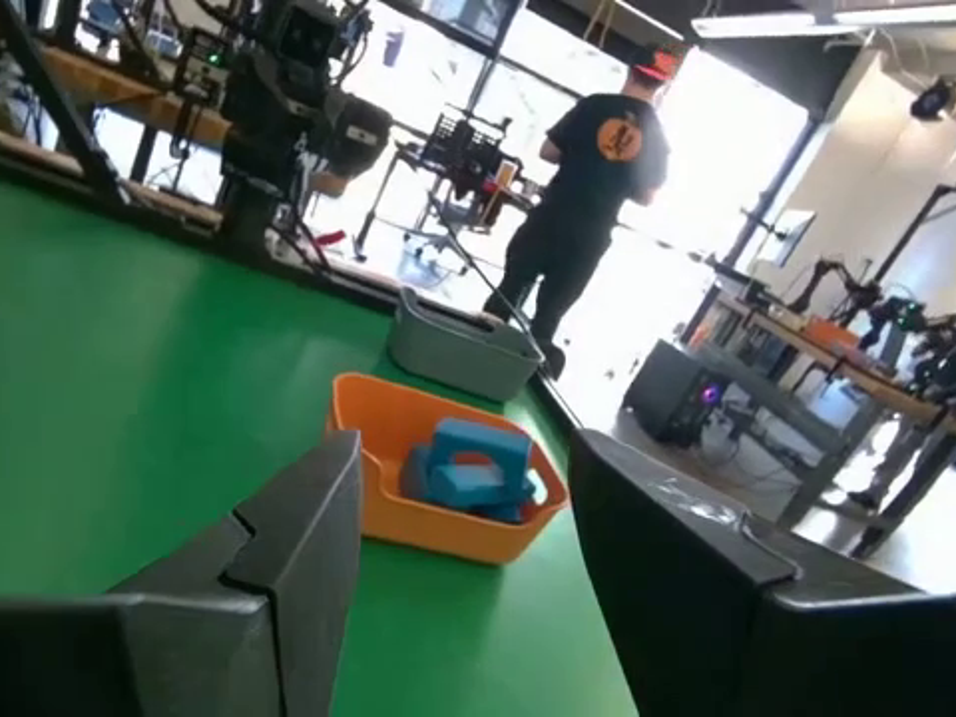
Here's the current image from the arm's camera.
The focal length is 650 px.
How far must you still advance to be level with the orange tray at 381,409? Roughly is fine. Spell it out.

twelve inches

Left or right of the claw is the orange tray at 381,409?

left

